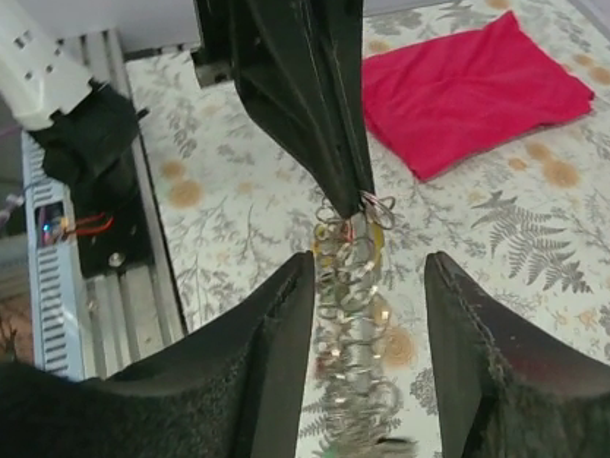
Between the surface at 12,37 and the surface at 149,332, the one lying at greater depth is the surface at 149,332.
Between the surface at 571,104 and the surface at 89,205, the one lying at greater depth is the surface at 571,104.
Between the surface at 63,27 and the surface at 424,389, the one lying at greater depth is the surface at 63,27.
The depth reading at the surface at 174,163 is 69.2 centimetres.
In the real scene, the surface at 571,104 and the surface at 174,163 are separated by 51.4 centimetres, point to point.
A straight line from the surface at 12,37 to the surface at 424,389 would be 46.6 centimetres long.
